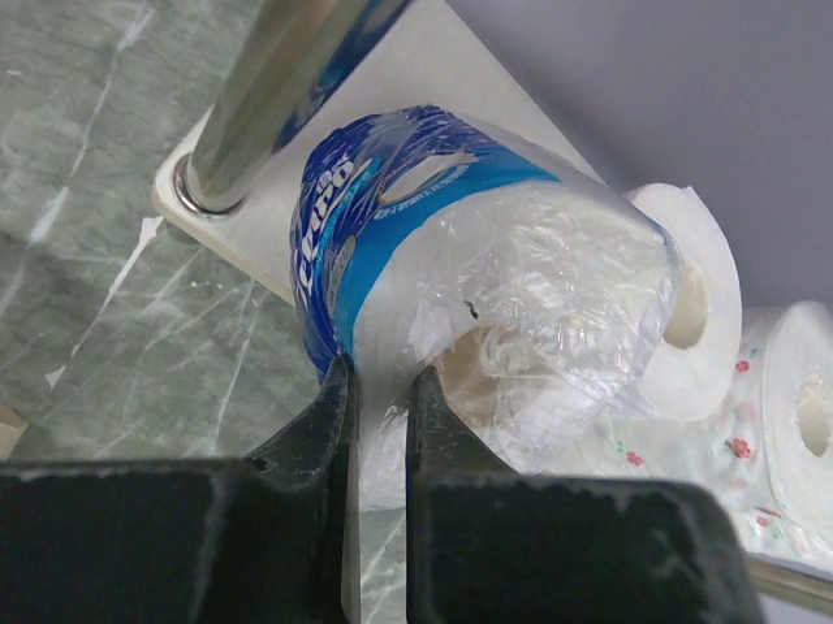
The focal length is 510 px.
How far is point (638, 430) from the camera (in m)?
0.279
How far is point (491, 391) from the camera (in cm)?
12.4
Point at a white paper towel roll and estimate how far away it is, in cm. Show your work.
Location: (686, 380)
Edges: (680, 188), (694, 419)
Apparent size = √((694 - 680)² + (419 - 188)²) = 231 px
Real size ≈ 10.4 cm
Distance = focal length × real size / apparent size = 510 × 10.4 / 231 = 23.0 cm
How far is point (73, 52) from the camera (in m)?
0.250
